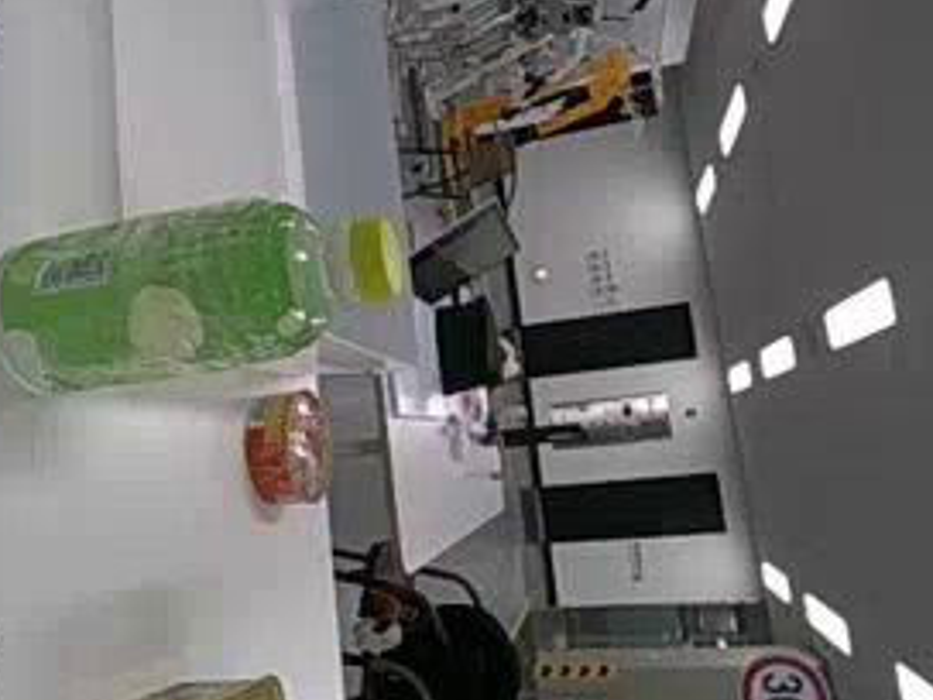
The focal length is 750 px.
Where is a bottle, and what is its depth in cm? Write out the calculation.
Location: (166, 296)
Opposite edges: (182, 210), (210, 368)
Size in the image = √((210 - 182)² + (368 - 210)²) = 160 px
Actual size ≈ 5.9 cm
Distance from the camera = focal length × actual size / size in the image = 750 × 5.9 / 160 = 27.7 cm
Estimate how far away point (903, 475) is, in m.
4.399
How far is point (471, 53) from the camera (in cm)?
501.5
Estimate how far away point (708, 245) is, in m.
8.226
